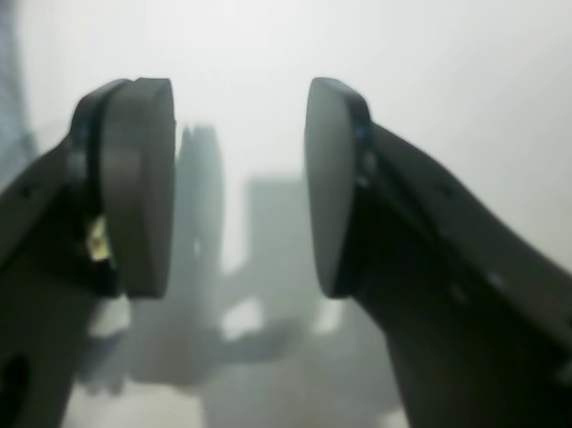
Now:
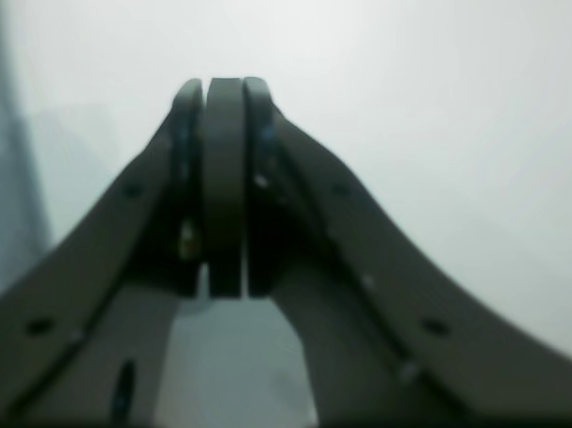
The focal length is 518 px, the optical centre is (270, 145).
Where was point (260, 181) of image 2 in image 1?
on the gripper
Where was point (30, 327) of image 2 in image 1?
on the gripper
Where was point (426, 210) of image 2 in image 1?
[56, 65]
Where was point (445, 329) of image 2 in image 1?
on the gripper
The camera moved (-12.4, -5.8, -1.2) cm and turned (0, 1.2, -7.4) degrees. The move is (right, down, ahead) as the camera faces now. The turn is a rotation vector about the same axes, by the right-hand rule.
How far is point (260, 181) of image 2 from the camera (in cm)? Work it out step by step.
Same point in image 1: it moves with the camera, so can't triangulate
Depth ≈ 9.2 cm
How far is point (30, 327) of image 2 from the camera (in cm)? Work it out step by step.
Same point in image 1: it moves with the camera, so can't triangulate
Depth ≈ 5.8 cm
